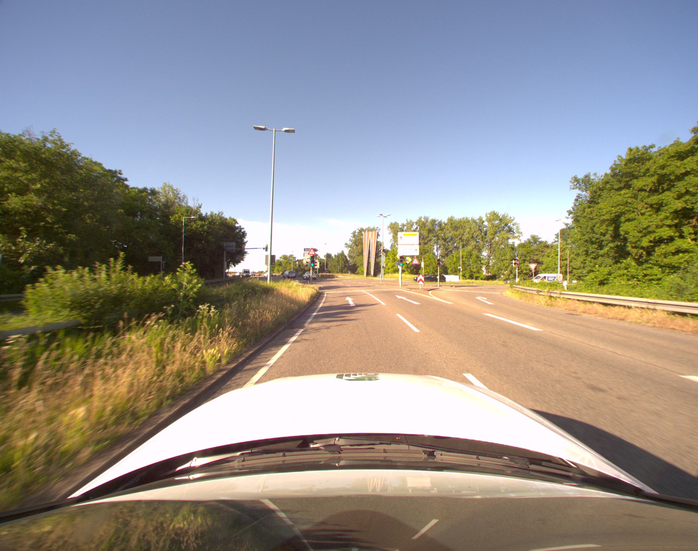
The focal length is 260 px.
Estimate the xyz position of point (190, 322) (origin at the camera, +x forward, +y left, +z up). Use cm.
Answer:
(516, 322, -96)

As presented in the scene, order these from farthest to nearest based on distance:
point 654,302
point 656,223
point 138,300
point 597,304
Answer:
1. point 656,223
2. point 597,304
3. point 654,302
4. point 138,300

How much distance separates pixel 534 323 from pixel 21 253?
23955mm

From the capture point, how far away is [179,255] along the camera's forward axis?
3954 cm

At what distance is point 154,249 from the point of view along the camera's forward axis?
88.1 ft

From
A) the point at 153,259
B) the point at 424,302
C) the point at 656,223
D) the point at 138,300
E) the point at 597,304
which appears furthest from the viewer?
the point at 153,259

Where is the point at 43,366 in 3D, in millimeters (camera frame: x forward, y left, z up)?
(3197, 3804, -1120)

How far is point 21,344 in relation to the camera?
323cm

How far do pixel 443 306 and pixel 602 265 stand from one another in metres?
19.8

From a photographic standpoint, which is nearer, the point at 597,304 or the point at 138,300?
the point at 138,300

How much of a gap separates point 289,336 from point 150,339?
3044 mm

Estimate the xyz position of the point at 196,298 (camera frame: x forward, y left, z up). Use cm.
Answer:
(667, 403, -61)

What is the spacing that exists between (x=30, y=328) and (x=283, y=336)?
4.10 m

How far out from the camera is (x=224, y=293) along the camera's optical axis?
8.64m

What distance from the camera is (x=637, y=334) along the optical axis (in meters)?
6.72

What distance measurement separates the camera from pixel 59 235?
18.5 m

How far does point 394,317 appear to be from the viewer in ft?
29.9

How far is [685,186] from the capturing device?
14250 mm

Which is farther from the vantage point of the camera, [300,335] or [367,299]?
[367,299]

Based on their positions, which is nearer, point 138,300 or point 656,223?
point 138,300

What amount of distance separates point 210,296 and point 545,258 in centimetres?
9532

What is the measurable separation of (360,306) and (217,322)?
767 centimetres

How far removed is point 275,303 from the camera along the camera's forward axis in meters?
9.31
